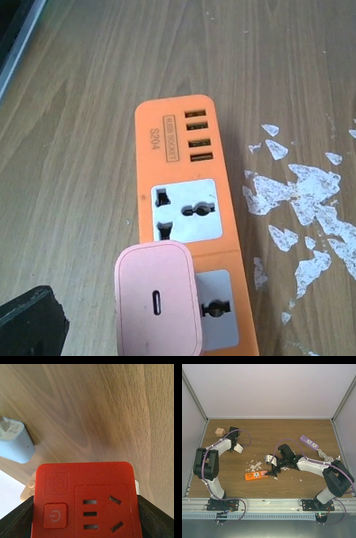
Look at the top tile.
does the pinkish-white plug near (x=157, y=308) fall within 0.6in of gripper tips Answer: nope
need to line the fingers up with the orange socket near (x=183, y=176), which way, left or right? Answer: left
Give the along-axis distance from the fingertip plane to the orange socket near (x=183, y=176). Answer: 10.1cm
